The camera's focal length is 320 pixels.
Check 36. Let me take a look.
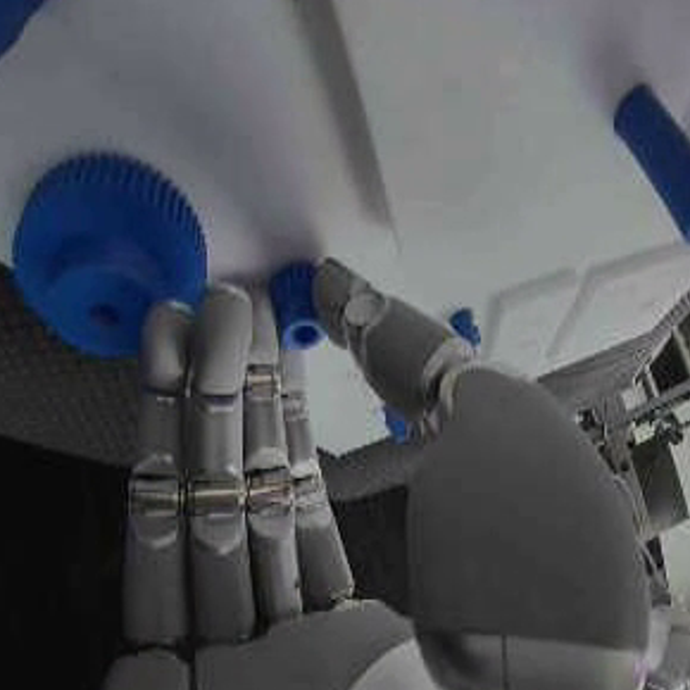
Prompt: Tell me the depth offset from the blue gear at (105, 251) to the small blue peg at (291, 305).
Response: 4.5 centimetres

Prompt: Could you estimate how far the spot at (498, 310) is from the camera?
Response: 16.7 centimetres

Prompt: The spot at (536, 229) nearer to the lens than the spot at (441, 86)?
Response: nope

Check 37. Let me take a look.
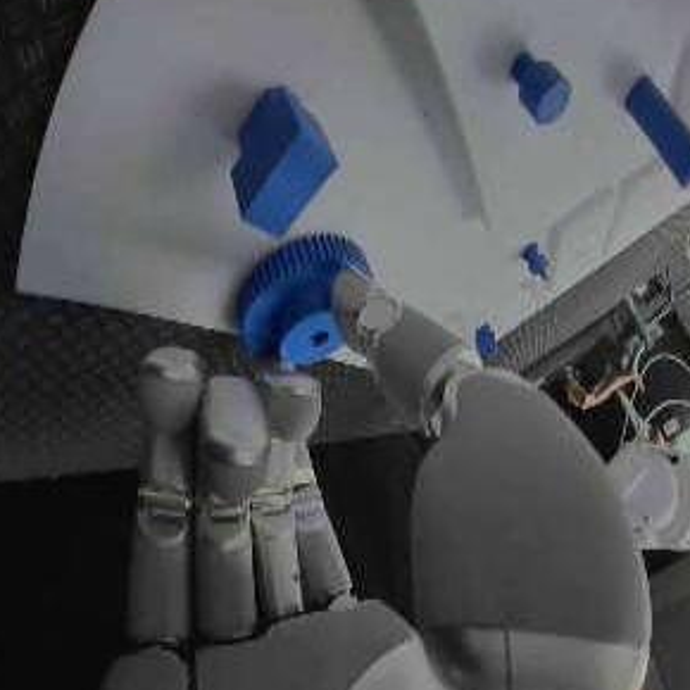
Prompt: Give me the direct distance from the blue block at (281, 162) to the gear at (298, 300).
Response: 6.1 centimetres

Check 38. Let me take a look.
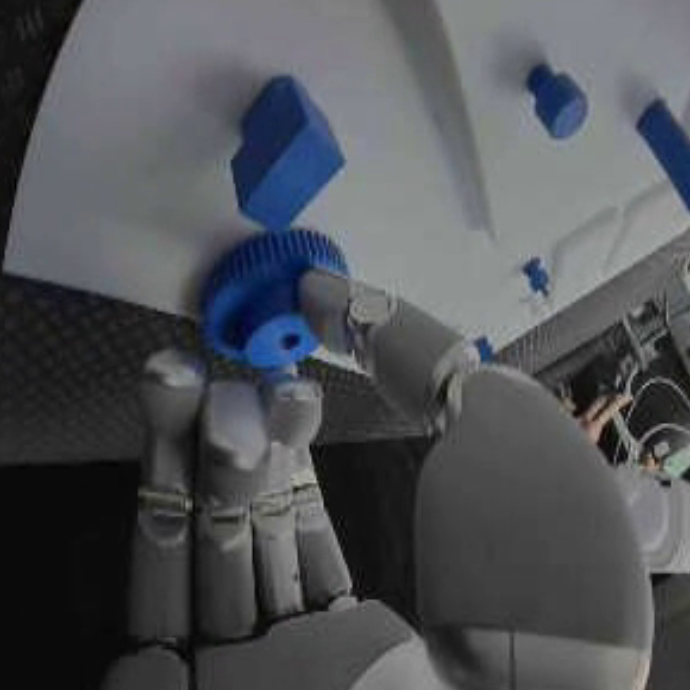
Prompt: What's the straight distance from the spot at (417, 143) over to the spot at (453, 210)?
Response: 4.0 centimetres

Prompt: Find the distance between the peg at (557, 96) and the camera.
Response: 6.6 centimetres

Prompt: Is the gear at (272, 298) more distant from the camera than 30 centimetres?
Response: nope

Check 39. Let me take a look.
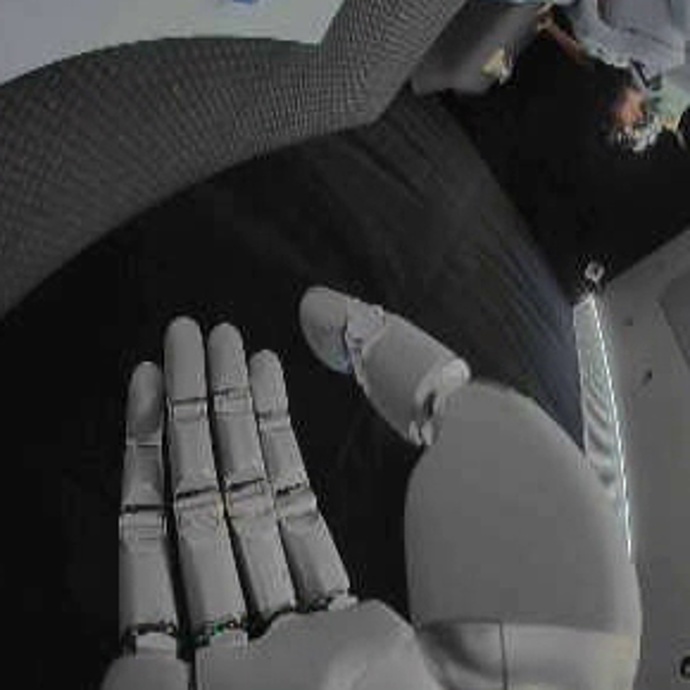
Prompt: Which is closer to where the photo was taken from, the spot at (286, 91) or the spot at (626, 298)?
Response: the spot at (286, 91)

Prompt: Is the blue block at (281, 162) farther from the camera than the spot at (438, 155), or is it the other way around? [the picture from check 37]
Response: the spot at (438, 155)

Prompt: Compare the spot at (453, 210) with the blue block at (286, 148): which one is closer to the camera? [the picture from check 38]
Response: the blue block at (286, 148)

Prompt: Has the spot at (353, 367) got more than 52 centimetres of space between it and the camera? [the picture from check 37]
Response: nope

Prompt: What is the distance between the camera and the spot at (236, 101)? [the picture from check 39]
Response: 29.3 centimetres

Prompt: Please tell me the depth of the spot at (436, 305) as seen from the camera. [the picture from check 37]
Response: 21.5 centimetres

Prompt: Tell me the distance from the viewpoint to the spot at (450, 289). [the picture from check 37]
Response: 20.3 centimetres

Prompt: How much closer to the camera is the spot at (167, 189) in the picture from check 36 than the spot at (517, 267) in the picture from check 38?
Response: 11.9 centimetres

